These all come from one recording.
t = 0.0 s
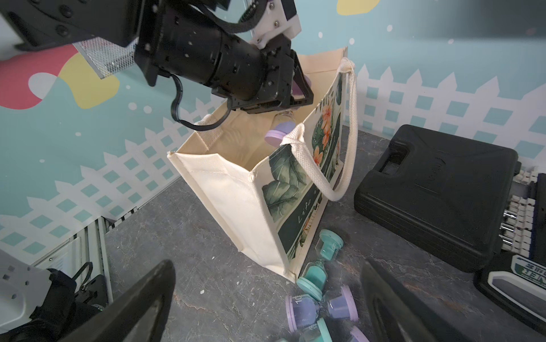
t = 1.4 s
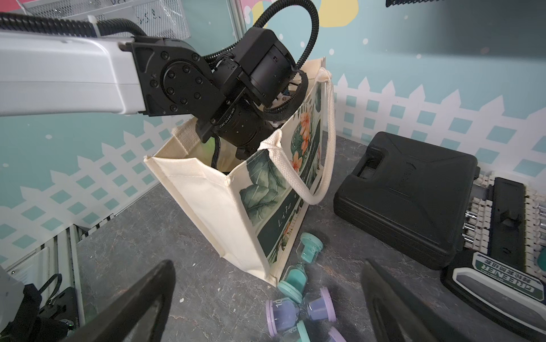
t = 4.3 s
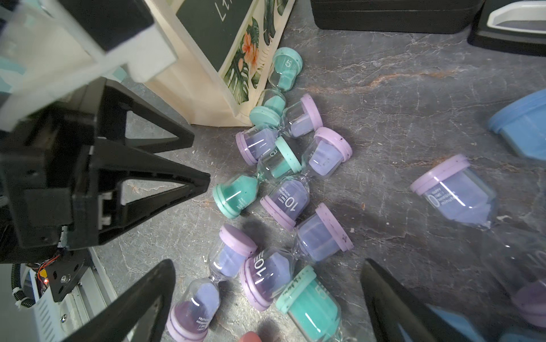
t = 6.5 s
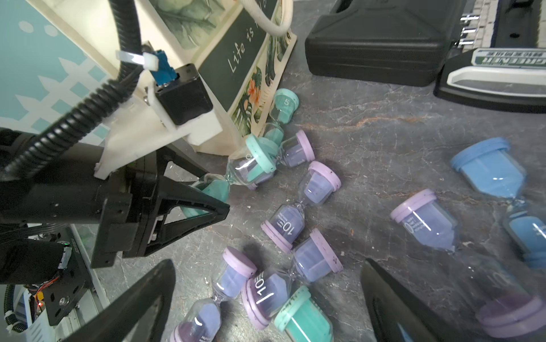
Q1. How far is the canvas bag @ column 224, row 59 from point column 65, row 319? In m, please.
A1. about 0.434 m

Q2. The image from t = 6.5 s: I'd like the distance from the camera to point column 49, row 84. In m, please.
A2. about 0.472 m

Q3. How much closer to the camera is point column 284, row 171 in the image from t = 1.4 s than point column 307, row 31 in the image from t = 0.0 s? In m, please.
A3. 0.351 m

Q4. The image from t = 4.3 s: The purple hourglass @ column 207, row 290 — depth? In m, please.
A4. about 0.194 m

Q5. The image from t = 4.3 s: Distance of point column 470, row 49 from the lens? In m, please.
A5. about 0.210 m

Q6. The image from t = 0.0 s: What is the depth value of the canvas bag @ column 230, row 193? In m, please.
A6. about 0.237 m

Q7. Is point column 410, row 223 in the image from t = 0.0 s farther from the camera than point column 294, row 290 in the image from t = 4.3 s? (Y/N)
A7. Y

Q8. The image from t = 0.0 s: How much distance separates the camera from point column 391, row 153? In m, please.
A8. about 0.431 m

